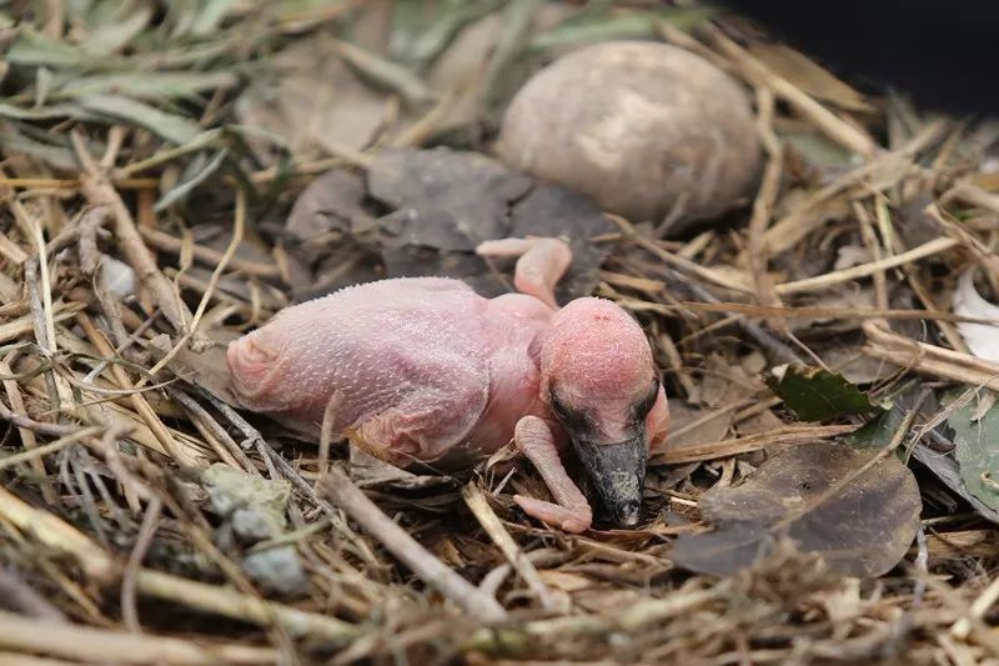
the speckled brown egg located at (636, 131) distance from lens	0.49 m.
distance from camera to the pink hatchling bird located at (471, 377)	0.41 m.
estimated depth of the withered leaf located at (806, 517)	0.38 m.
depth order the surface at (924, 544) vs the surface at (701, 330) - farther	The surface at (701, 330).
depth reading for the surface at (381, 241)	0.48 m.
